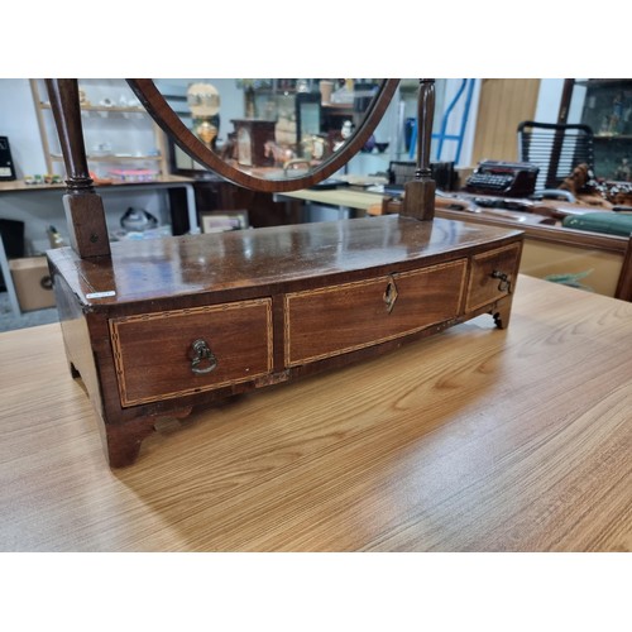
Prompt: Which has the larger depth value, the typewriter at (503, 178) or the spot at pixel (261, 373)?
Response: The typewriter at (503, 178).

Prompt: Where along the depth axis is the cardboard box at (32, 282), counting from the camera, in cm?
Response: 321.5cm.

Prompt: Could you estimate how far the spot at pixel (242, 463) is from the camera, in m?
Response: 1.026m.

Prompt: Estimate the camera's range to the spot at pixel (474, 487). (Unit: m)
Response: 0.991m.

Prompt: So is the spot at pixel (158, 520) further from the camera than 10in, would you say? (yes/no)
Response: Yes.

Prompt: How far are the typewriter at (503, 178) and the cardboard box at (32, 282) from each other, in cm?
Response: 231.5cm.

